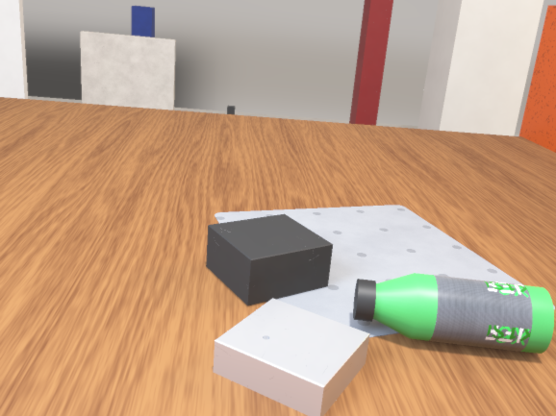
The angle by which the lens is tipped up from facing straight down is 70°.
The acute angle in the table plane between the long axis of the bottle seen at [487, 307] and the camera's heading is 86°.
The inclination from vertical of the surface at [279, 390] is 0°.
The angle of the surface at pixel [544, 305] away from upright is 55°.
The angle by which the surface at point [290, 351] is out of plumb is 90°.
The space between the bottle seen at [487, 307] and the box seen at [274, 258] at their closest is 0.047 m.
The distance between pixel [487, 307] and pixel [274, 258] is 0.160 m.
